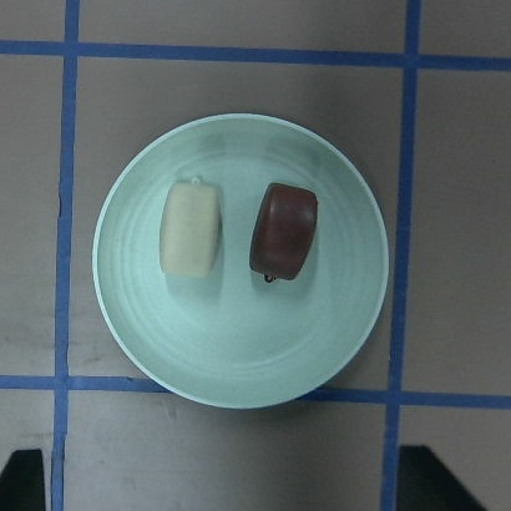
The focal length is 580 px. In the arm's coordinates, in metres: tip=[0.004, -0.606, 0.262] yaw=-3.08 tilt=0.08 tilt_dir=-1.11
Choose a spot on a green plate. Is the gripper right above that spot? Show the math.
Green plate: at (227, 339)
Spot straight below the gripper: (200, 322)
Offset right in the picture ≈ 0.019 m
Offset up in the picture ≈ -0.012 m
Picture right, in the arm's axes = (cos(yaw), sin(yaw)) = (cos(-3.08), sin(-3.08)) = (-0.998, -0.062)
Picture up, in the arm's axes = (-sin(yaw), cos(yaw)) = (0.062, -0.998)
Move = offset right · picture right + offset up · picture up = 0.019 · (-0.998, -0.062) + (-0.012) · (0.062, -0.998) = (-0.020, 0.011) m
Goal = tip + move = (0.004, -0.606) + (-0.020, 0.011) = (-0.016, -0.595) m
Distance to move = √((-0.020)² + 0.011²) = 0.023 m
Lined up (within 0.02 m)? 0.023 ≥ 0.02, so no
